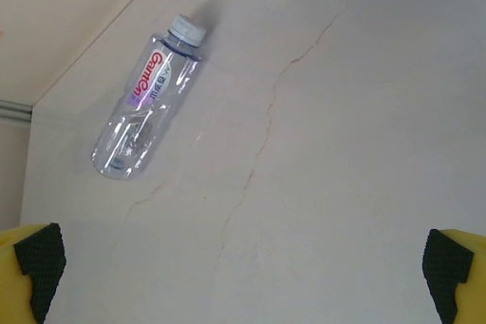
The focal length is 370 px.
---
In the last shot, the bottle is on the left.
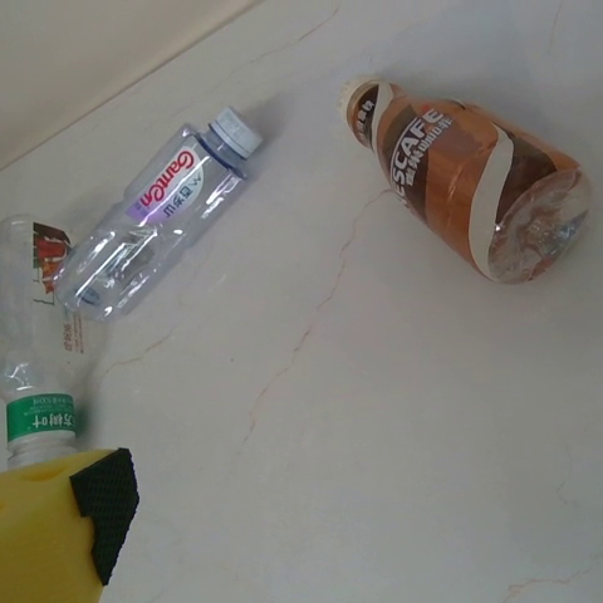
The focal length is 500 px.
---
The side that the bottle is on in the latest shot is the right.
